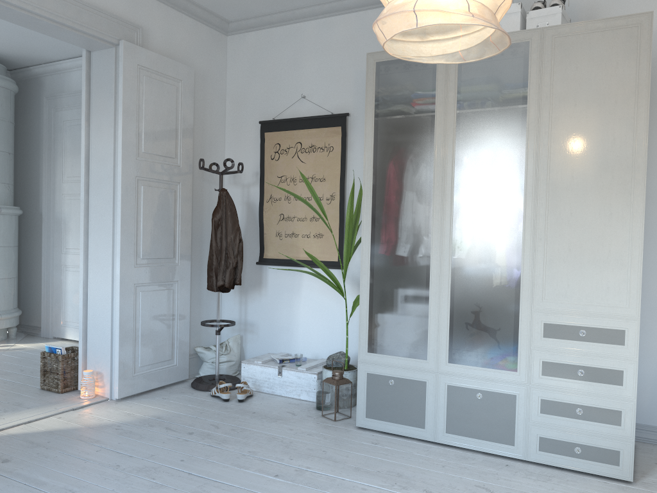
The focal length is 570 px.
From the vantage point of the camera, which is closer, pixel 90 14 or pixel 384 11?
pixel 384 11

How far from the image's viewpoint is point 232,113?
4.66 metres

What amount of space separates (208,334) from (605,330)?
3.00 meters

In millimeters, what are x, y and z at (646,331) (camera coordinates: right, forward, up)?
(1822, 3261, -427)

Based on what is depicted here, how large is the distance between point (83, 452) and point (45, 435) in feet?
1.23

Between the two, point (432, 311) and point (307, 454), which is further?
point (432, 311)

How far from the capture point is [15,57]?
5.61 metres

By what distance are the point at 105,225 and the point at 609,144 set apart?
119 inches

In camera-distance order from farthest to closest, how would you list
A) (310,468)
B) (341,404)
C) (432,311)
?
1. (341,404)
2. (432,311)
3. (310,468)

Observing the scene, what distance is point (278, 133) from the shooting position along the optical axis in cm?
440

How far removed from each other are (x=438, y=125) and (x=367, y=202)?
0.58 m

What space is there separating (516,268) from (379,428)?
263 cm

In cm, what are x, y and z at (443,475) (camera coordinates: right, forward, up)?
(54, 269, -104)

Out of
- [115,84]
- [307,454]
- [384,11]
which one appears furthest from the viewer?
[115,84]

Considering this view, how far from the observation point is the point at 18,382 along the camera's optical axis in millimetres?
4151

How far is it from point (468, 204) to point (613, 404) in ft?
10.2

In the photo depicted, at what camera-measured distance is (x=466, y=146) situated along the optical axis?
19.3 ft

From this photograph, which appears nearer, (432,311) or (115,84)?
(432,311)

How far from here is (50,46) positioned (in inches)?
207

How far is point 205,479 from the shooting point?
259 cm

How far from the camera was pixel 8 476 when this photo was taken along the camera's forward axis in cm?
256

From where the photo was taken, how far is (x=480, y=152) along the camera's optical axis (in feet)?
19.1

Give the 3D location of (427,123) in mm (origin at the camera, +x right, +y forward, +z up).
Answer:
(1081, 6202, 1453)
